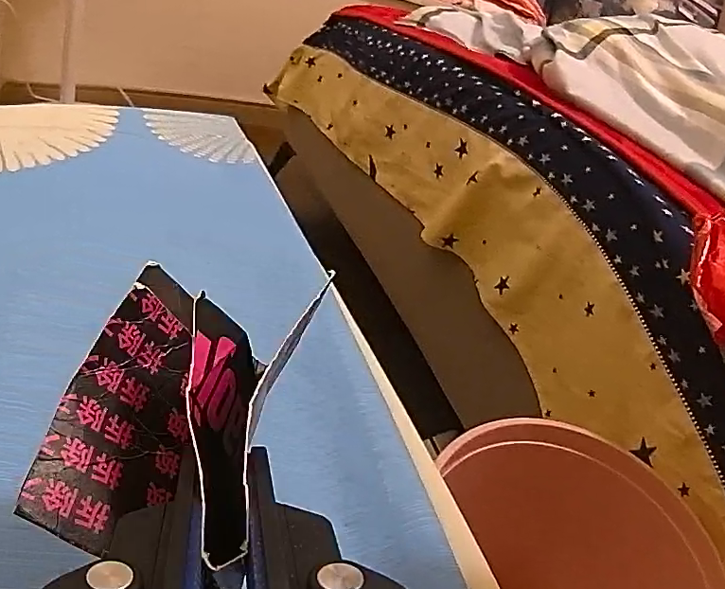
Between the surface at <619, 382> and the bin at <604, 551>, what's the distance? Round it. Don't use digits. Five inches
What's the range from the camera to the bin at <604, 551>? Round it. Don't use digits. Sixteen inches
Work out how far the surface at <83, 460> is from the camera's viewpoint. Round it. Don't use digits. Four inches
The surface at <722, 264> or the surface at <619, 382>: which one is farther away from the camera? The surface at <619, 382>
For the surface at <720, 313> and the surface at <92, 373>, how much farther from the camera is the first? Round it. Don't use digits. Nine inches
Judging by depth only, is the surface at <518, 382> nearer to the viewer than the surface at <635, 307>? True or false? False
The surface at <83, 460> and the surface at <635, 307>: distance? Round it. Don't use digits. Seventeen inches
